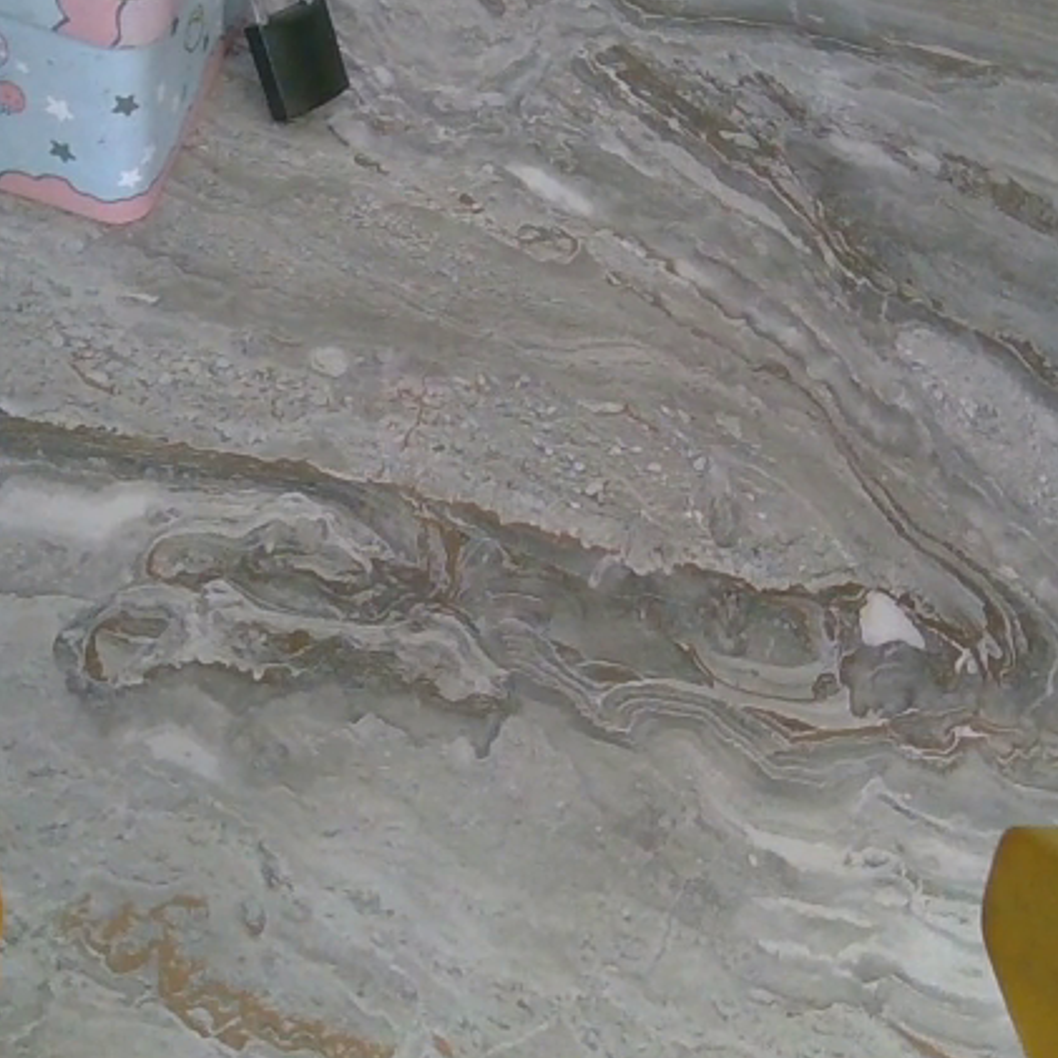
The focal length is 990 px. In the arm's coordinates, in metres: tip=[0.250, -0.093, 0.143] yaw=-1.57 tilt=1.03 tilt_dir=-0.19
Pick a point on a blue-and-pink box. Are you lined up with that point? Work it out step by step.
Blue-and-pink box: pixel (38, 54)
Spot straight below the gripper: (293, 1013)
Gap right in the image ~ -0.089 m
Gap up in the image ~ 0.196 m
Image right, in the arm's axes = (cos(yaw), sin(yaw)) = (cos(-1.57), sin(-1.57)) = (0.001, -1.000)
Image up, in the arm's axes = (-sin(yaw), cos(yaw)) = (1.000, 0.001)
Move = gap right * image right + gap up * image up = -0.089 * (0.001, -1.000) + 0.196 * (1.000, 0.001) = (0.196, 0.089) m
Target = tip + move = (0.250, -0.093) + (0.196, 0.089) = (0.446, -0.004) m
Distance to move = sqrt(0.196**2 + 0.089**2) = 0.215 m
Lined up (within 0.02 m)? 0.215 >= 0.02, so no
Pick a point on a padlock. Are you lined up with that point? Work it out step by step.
Padlock: pixel (295, 46)
Spot straight below the gripper: (293, 1013)
Gap right in the image ~ -0.031 m
Gap up in the image ~ 0.267 m
Image right, in the arm's axes = (cos(yaw), sin(yaw)) = (cos(-1.57), sin(-1.57)) = (0.001, -1.000)
Image up, in the arm's axes = (-sin(yaw), cos(yaw)) = (1.000, 0.001)
Move = gap right * image right + gap up * image up = -0.031 * (0.001, -1.000) + 0.267 * (1.000, 0.001) = (0.267, 0.031) m
Target = tip + move = (0.250, -0.093) + (0.267, 0.031) = (0.517, -0.062) m
Distance to move = sqrt(0.267**2 + 0.031**2) = 0.269 m
Lined up (within 0.02 m)? 0.269 >= 0.02, so no
